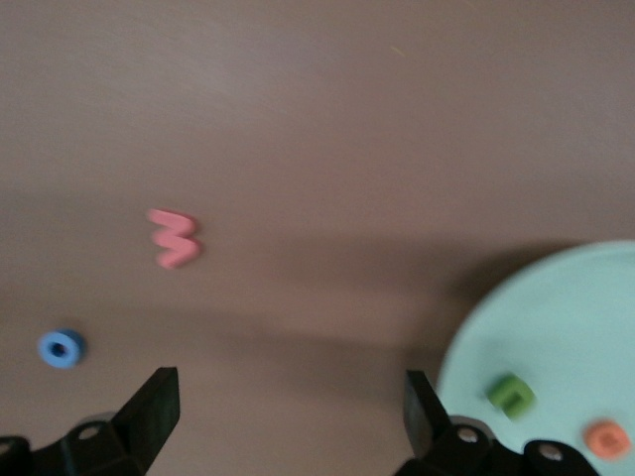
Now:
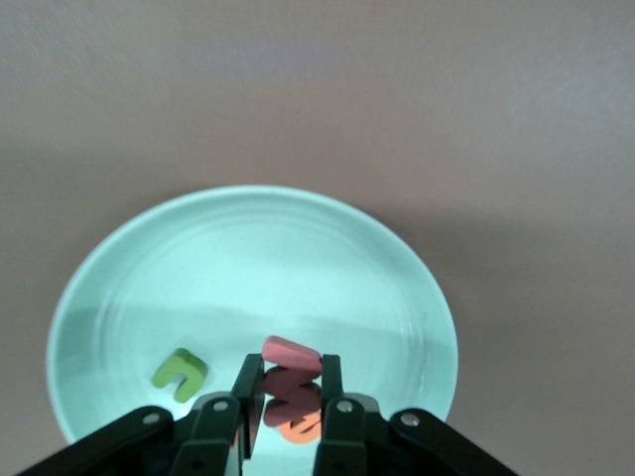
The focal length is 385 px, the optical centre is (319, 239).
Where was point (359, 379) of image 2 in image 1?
out of view
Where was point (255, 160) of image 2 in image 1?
[583, 220]
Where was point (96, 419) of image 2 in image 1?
hidden
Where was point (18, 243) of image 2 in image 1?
[390, 289]
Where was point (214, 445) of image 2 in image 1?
on the gripper
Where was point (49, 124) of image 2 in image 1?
[430, 198]
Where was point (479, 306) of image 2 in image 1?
out of view
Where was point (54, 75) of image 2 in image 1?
[440, 162]
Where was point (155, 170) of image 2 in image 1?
[504, 230]
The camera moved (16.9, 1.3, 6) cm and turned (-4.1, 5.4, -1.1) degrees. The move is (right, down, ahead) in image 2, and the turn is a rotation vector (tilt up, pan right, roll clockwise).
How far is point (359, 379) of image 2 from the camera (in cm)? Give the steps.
In image 1: out of view, so can't triangulate
Estimated depth: about 21.2 cm
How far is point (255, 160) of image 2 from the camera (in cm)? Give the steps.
In image 1: (583, 220)
Lens distortion: small
Without the rotation = (583, 220) rotated by (4.1, -5.4, 1.1) degrees = (535, 199)
Parallax in x = 535 - 255 = 280 px
Pixels from centre = 535 - 319 = 216 px
Depth = (focal length * move right - pixels from centre * move ahead) / parallax = (385 * 16.9 - 216 * 6) / 280 = (6506.5 - 1296) / 280 = 5210.5 / 280 = 18.6 cm
